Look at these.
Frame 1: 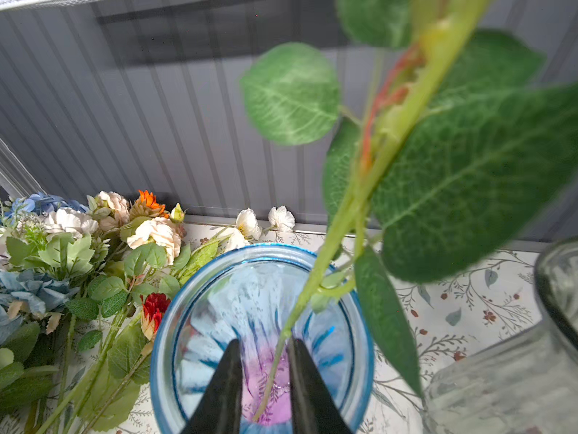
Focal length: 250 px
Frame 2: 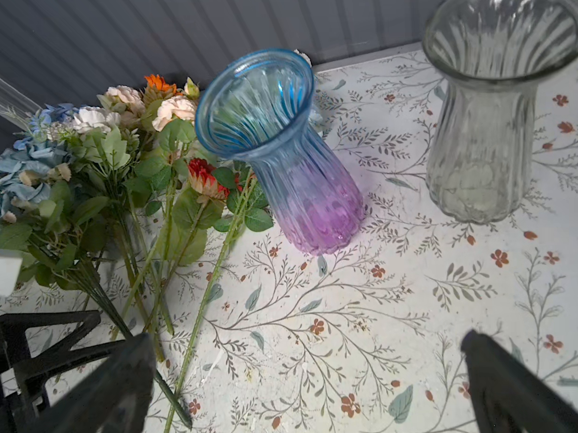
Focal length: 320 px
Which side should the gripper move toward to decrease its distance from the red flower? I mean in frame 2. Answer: Left
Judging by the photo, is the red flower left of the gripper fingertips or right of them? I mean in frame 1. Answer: Left
